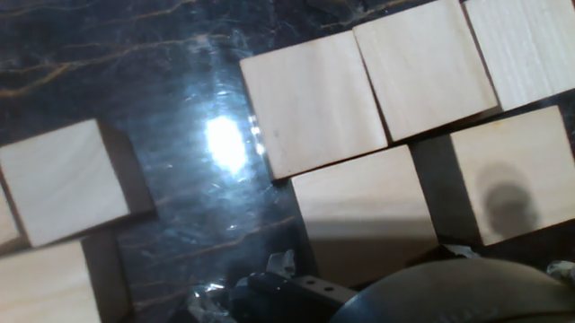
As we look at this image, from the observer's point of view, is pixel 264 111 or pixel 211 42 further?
pixel 211 42

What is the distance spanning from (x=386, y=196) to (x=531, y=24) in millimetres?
119

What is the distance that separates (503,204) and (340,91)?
0.100m

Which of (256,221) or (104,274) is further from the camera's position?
(256,221)

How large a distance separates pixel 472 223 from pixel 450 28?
0.099 meters

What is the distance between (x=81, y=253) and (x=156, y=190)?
2.39 inches

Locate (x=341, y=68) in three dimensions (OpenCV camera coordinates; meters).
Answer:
(0.024, -0.047, 0.199)

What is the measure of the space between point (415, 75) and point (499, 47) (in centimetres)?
4.8

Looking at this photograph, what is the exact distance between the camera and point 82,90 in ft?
0.797

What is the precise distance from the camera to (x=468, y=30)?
0.680 feet

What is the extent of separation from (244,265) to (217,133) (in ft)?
0.269

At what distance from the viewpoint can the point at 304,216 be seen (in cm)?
19.4

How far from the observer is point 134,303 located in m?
0.239

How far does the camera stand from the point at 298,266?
0.816 ft

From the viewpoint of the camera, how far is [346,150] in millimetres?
197

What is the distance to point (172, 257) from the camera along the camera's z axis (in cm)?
24.2

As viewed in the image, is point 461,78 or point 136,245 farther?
point 136,245

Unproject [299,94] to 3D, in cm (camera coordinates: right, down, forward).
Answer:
(0.3, -3.4, 19.6)

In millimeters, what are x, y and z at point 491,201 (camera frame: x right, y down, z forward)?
(99, 19, 204)

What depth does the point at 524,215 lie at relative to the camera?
20.6 cm

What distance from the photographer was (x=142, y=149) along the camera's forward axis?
0.802ft
